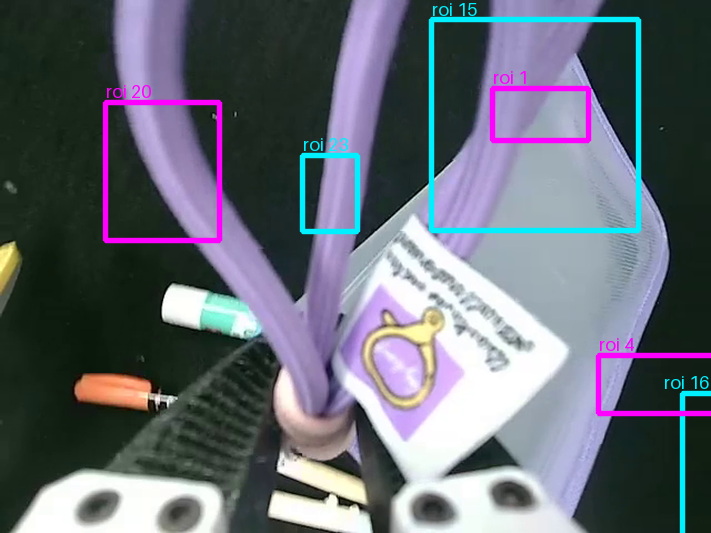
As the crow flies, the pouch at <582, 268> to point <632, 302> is 3.3 cm.
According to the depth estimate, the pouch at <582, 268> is 28.3 cm from the camera.
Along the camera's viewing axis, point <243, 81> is 28.9 cm out.
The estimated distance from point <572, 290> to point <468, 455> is 22.5 cm.
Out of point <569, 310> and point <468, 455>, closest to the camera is point <468, 455>.
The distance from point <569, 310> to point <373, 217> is 12.1 cm.
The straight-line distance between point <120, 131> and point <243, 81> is 7.6 cm.
